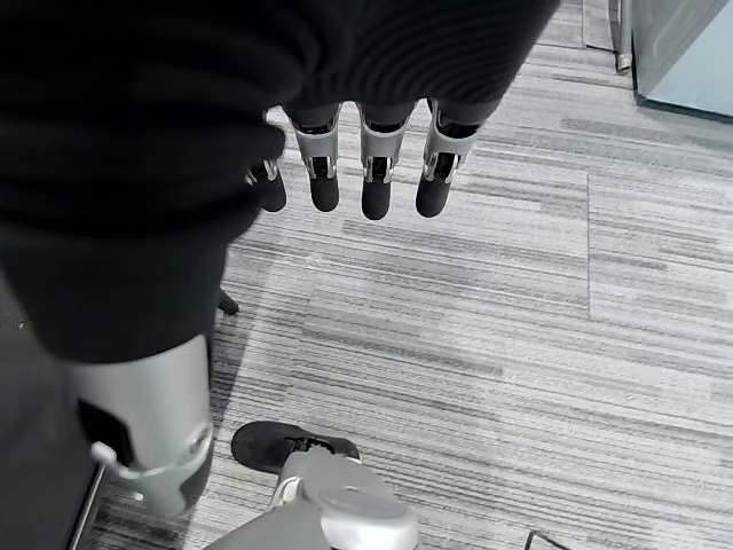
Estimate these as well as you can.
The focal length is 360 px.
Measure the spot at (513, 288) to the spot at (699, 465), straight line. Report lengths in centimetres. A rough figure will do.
Close to 36 centimetres.
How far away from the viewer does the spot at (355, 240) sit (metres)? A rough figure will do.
That's 0.66 metres.
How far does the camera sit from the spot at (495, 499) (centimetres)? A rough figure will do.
52 centimetres from the camera.
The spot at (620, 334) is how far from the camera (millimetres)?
592 millimetres from the camera.
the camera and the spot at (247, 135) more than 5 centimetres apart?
Yes.
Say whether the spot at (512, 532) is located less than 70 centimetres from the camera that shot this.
Yes.
